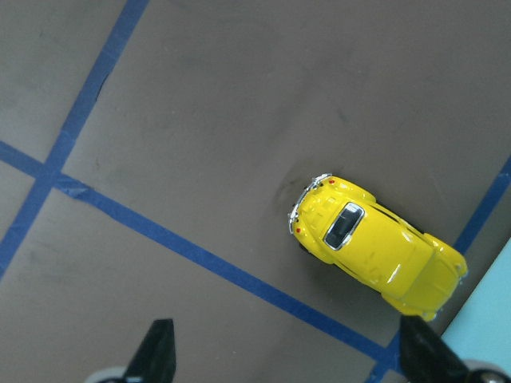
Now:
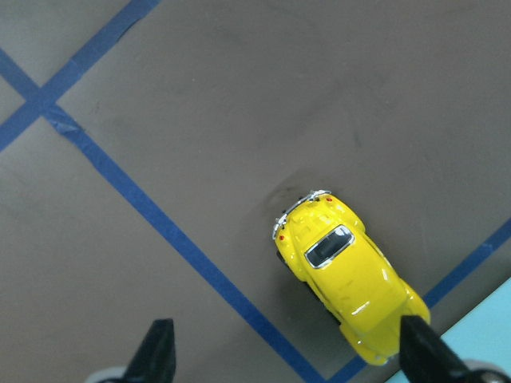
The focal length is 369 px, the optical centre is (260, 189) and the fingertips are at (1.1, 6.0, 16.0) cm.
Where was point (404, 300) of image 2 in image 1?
[432, 255]
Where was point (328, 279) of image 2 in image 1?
[352, 257]
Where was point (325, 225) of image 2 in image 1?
[335, 206]
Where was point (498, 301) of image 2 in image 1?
out of view
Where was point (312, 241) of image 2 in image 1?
[326, 225]
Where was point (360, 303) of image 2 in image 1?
[392, 269]
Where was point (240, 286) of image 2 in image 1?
[276, 284]
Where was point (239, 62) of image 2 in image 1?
[209, 82]
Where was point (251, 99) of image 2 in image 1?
[231, 111]
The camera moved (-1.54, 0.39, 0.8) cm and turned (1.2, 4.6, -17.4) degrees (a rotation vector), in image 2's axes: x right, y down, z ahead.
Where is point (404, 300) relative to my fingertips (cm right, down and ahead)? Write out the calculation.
In image 1: (432, 255)
Lens distortion: small
Without the rotation = (432, 255) rotated by (-1.2, -4.6, 17.4) degrees = (371, 304)
Shift in x = 371 − 404 = -33 px
Pixels from centre = 371 − 260 = 111 px
Depth = (focal length × move right − pixels from centre × move ahead) / shift = (369 × (-1.54) − 111 × 0.8) / (-33) = (-568.26 − 88.8) / (-33) = -657.06 / (-33) = 19.9 cm
Right of the camera = (x − centre x) × depth / focal length = (404 − 260) × 19.9 / 369 = 7.8 cm
Down from the camera = (y − centre y) × depth / focal length = (300 − 189) × 19.9 / 369 = 6.0 cm
Offset = (right, down, depth) − fingertips = (7.8, 6.0, 19.9) − (1.1, 6.0, 16.0) = (6.7, 0.0, 3.9) cm
Would the fingertips close on that exact spot? no
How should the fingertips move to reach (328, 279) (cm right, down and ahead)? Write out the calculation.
In image 1: (352, 257)
Lens distortion: small
Without the rotation = (352, 257) rotated by (-1.2, -4.6, 17.4) degrees = (297, 284)
Shift in x = 297 − 328 = -31 px
Pixels from centre = 297 − 260 = 37 px
Depth = (focal length × move right − pixels from centre × move ahead) / shift = (369 × (-1.54) − 37 × 0.8) / (-31) = (-568.26 − 29.6) / (-31) = -597.86 / (-31) = 19.3 cm
Right of the camera = (x − centre x) × depth / focal length = (328 − 260) × 19.3 / 369 = 3.6 cm
Down from the camera = (y − centre y) × depth / focal length = (279 − 189) × 19.3 / 369 = 4.7 cm
Offset = (right, down, depth) − fingertips = (3.6, 4.7, 19.3) − (1.1, 6.0, 16.0) = (2.5, -1.3, 3.3) cm
Would the fingertips close on that exact spot? no
